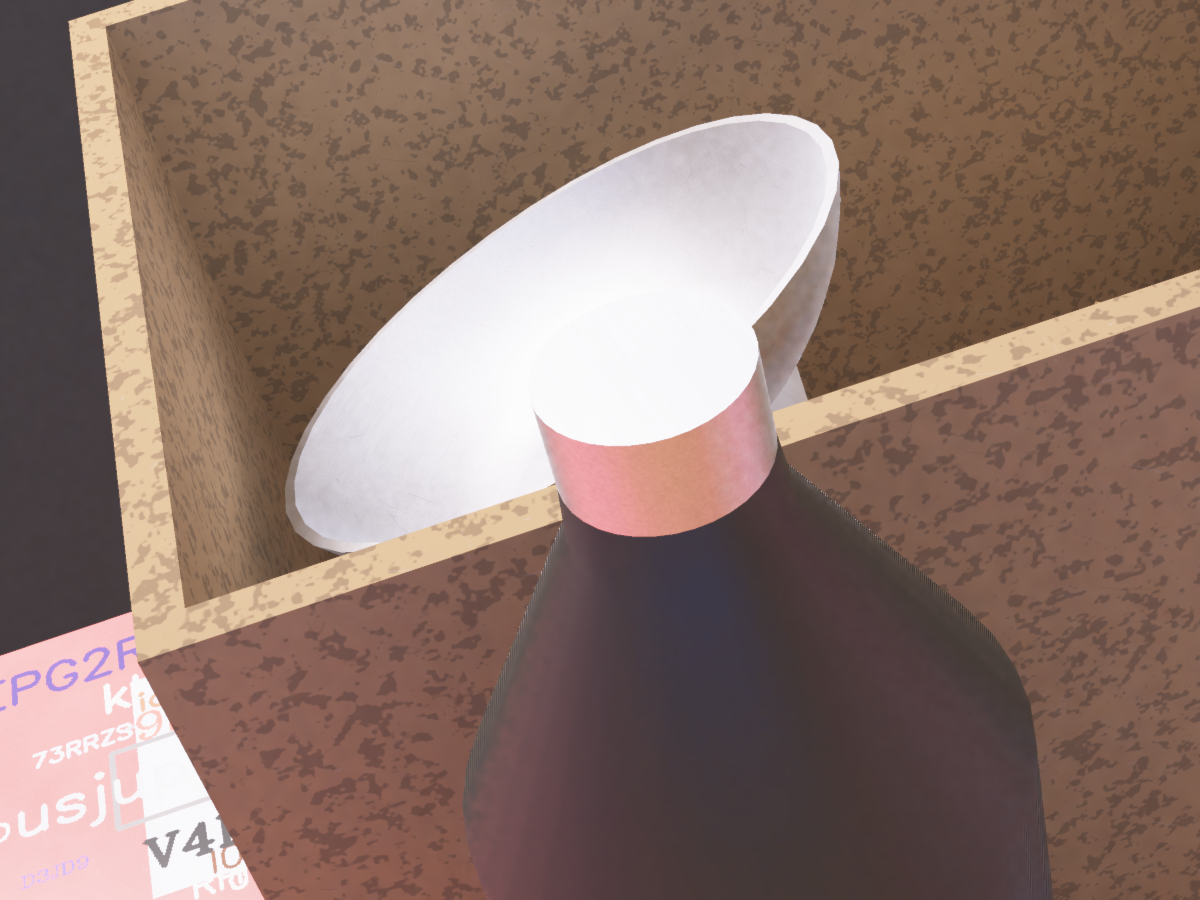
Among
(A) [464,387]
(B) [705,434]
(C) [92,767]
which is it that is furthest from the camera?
(C) [92,767]

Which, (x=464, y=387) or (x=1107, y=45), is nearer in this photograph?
(x=464, y=387)

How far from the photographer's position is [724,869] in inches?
10.91

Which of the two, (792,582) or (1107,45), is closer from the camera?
(792,582)

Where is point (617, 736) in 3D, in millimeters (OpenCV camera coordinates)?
(2, 38, 277)

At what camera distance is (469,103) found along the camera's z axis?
60.8 centimetres

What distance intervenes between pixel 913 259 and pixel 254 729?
357 mm

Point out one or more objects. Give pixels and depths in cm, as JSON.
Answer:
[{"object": "bowl", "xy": [553, 263], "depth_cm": 57.8}]

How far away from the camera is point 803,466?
387 millimetres

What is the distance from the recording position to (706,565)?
266 mm

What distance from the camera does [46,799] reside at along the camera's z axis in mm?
661

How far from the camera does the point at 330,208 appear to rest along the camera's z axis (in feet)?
2.029

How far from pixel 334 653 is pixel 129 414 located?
8.1 centimetres

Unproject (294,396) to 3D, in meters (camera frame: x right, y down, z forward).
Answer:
(-0.097, -0.017, 0.658)

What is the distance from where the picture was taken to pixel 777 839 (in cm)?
27.6

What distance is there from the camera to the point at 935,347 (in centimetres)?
71.1

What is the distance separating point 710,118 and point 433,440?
0.147 metres
